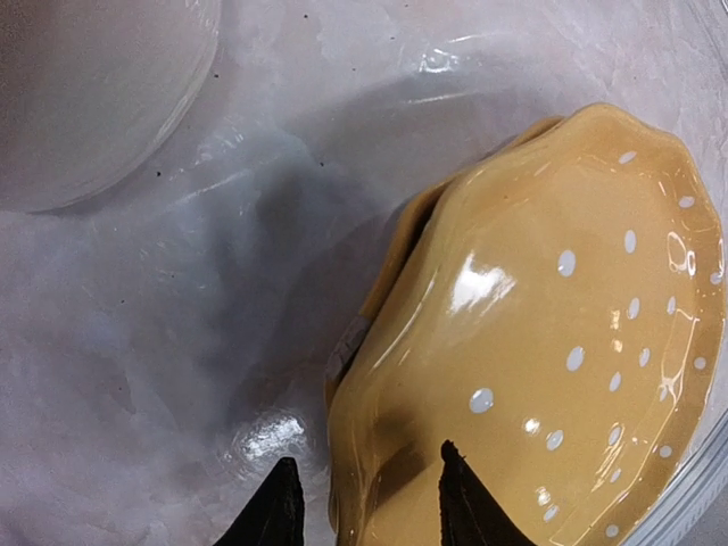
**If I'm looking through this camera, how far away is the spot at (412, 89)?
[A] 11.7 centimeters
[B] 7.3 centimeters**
A

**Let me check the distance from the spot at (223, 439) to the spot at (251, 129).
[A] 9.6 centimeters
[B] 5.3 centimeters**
A

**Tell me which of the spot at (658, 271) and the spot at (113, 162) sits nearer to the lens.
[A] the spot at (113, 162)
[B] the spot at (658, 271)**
A

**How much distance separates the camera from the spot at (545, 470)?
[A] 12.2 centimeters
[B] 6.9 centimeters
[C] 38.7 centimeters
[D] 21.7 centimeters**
A

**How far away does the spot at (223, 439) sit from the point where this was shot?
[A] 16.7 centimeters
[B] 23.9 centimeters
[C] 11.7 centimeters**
C

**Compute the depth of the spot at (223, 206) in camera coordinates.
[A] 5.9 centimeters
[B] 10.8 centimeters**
B

